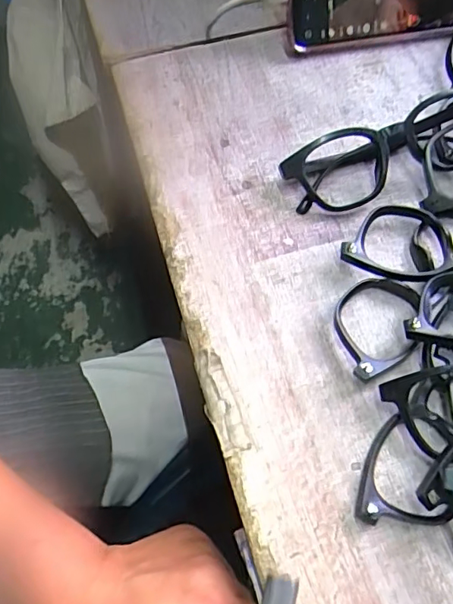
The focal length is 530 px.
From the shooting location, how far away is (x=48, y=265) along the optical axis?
114.7cm

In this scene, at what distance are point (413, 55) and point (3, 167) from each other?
43.43 inches

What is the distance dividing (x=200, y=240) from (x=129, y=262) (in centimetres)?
86.4

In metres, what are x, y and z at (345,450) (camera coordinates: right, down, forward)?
(0.061, 0.075, 0.268)

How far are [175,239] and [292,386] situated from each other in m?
0.11

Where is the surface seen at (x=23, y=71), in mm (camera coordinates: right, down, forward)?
(-352, -401, 910)

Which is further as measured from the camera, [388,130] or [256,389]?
[388,130]

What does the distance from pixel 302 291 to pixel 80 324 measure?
87.3 cm

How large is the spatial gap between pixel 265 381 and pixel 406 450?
0.08 m

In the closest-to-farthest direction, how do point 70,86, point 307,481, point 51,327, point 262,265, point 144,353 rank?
point 307,481 → point 262,265 → point 70,86 → point 144,353 → point 51,327

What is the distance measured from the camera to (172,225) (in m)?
0.32

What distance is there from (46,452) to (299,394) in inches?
9.40

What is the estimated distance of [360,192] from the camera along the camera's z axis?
0.34 metres

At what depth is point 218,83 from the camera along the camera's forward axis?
0.38 m

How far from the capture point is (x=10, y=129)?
127.1 cm

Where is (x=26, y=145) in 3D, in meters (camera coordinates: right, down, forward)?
(-0.472, -0.372, 1.244)

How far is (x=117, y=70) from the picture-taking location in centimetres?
38.2

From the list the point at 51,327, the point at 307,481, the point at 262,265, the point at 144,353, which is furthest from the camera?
the point at 51,327

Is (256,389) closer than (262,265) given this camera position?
Yes

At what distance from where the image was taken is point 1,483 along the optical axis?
0.28 m

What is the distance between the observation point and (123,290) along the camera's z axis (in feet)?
3.69

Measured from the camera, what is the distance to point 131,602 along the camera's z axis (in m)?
0.26

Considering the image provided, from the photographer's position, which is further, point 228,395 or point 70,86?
point 70,86
